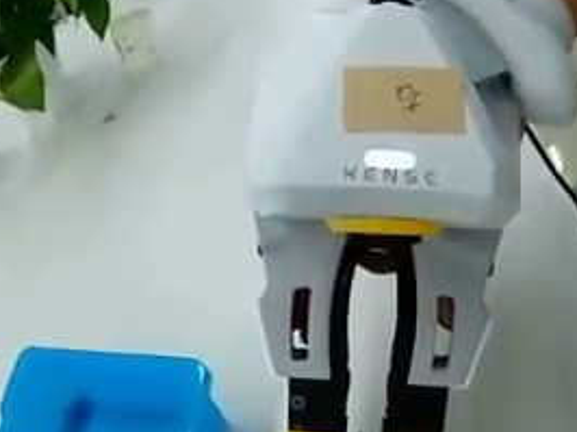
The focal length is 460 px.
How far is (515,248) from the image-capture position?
291mm

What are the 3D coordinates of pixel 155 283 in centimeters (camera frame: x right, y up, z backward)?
(-9.8, -4.7, -32.2)

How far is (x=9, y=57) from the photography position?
1.374 ft

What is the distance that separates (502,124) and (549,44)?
2.5cm

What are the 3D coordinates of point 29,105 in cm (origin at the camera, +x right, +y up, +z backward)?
(-29.5, 12.6, -44.8)

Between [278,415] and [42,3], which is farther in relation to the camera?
[42,3]

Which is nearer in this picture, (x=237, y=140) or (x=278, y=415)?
(x=278, y=415)

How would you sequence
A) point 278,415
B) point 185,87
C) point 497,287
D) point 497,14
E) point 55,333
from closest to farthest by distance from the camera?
point 497,14
point 278,415
point 497,287
point 55,333
point 185,87

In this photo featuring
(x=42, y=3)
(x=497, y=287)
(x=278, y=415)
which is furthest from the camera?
(x=42, y=3)

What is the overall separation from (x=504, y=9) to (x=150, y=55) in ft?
2.206

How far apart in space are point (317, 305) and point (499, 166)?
88mm

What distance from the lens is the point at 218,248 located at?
33.8 cm

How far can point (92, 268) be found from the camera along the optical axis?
346 mm

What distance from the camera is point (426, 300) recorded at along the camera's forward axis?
0.151 metres

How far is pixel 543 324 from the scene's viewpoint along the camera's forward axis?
0.242 m

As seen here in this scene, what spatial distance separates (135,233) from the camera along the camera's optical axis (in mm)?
369

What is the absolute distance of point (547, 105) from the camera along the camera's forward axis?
9.1 cm

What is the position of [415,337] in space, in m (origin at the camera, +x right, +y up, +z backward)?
(0.044, -0.043, -0.152)

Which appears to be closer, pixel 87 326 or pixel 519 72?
pixel 519 72

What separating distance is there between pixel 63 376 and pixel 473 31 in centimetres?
26.0

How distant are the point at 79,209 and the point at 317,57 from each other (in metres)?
0.375

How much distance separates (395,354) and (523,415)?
4.23 inches

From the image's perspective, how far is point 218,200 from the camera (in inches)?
15.05
